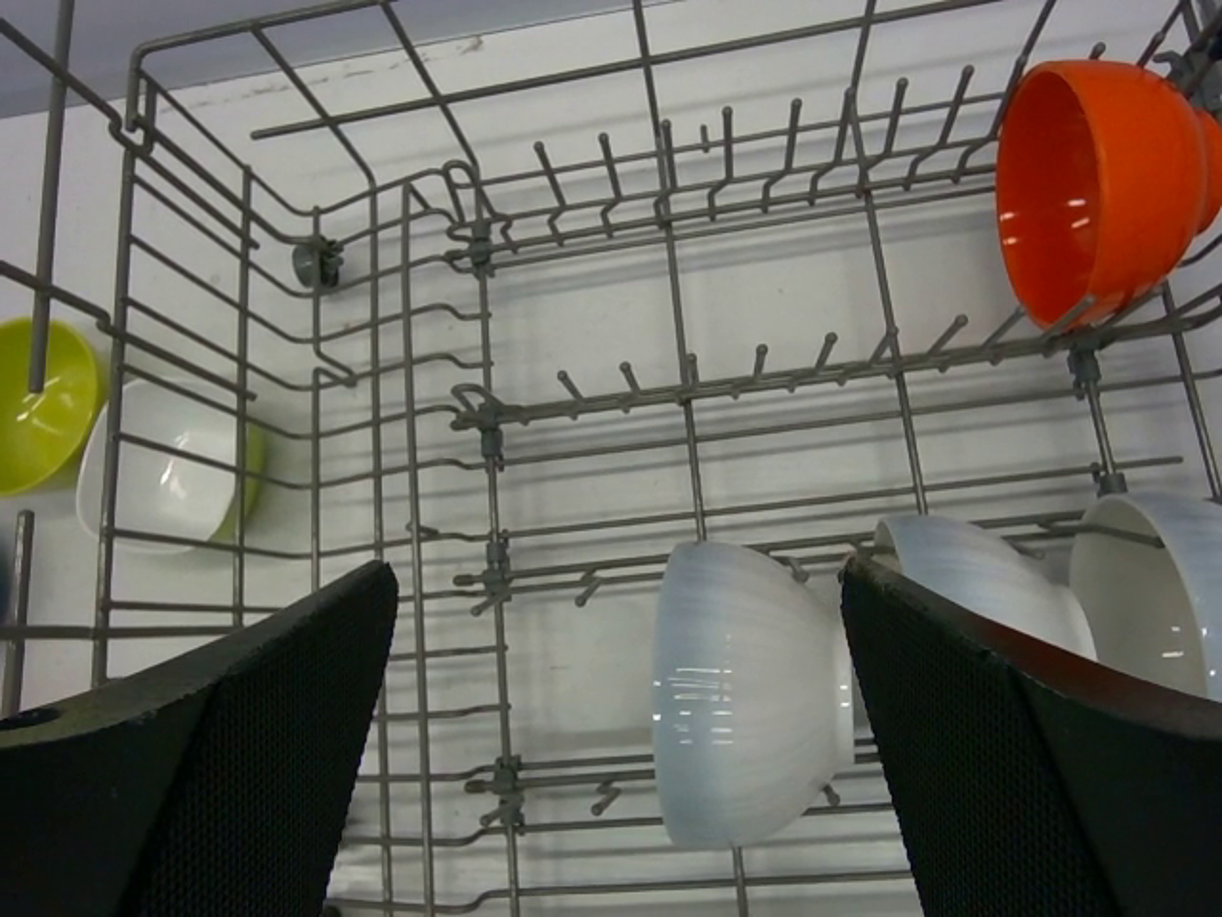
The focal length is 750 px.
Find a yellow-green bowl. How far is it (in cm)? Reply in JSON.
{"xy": [44, 428], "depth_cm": 48.3}
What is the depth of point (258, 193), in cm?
50.2
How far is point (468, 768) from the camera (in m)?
0.40
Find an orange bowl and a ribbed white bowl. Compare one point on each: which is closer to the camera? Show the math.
Orange bowl: at (1110, 163), depth ≈ 27.2 cm
Ribbed white bowl: at (753, 673), depth ≈ 24.6 cm
Depths: 24.6 < 27.2
Closer to the camera: ribbed white bowl
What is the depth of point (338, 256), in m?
0.46
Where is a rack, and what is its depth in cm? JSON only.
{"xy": [363, 333], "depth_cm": 46.6}
